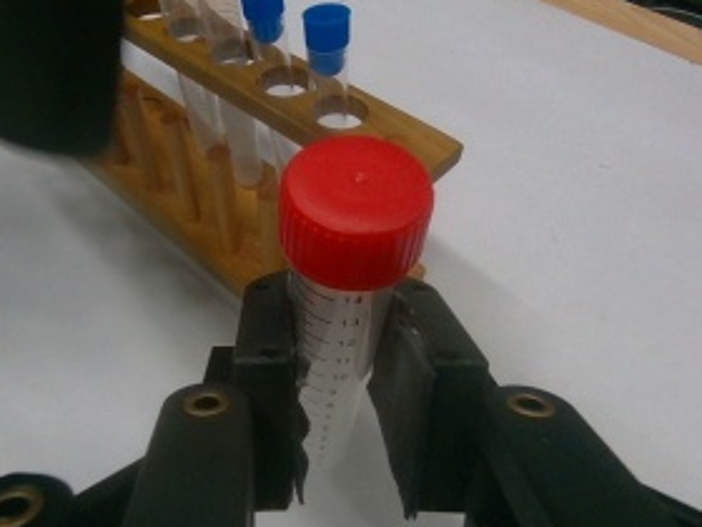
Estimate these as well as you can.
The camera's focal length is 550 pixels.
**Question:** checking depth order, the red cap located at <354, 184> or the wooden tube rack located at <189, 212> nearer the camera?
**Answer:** red cap

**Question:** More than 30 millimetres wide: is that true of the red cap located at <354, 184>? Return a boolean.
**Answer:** false

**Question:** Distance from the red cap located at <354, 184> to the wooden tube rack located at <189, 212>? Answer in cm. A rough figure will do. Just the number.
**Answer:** 21

